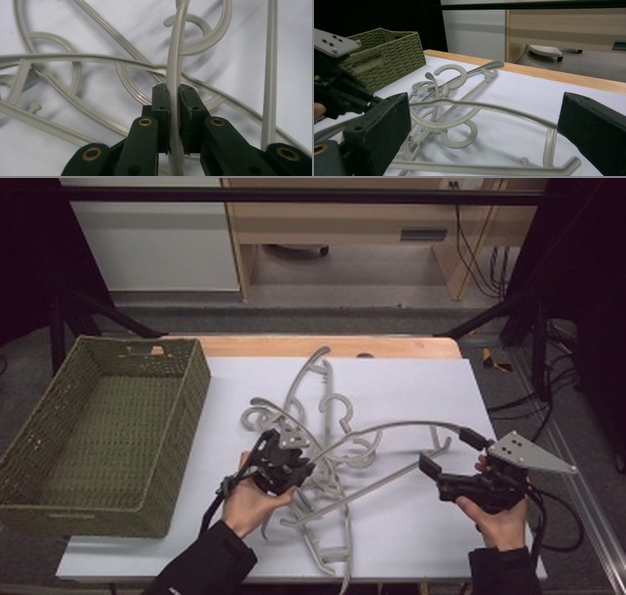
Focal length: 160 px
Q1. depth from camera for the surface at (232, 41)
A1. About 9.0 inches.

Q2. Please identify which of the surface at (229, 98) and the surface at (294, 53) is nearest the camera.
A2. The surface at (229, 98).

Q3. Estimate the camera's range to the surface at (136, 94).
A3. About 6.8 inches.

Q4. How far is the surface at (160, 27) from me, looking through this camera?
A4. About 9.2 inches.

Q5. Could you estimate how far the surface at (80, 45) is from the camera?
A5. About 8.5 inches.

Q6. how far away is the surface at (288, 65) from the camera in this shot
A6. About 8.4 inches.

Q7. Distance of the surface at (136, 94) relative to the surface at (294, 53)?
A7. About 9.0 inches.

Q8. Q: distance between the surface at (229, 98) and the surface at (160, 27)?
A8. About 5.5 inches.

